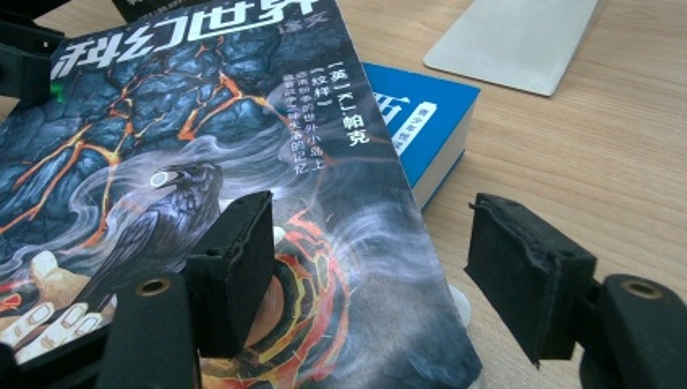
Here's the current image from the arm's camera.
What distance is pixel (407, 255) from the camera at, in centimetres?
9.5

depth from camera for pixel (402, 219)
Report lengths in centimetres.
10.2

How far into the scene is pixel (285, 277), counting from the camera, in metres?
0.088

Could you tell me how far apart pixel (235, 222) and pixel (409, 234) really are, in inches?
1.9

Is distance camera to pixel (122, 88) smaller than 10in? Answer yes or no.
yes

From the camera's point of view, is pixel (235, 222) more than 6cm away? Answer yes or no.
yes

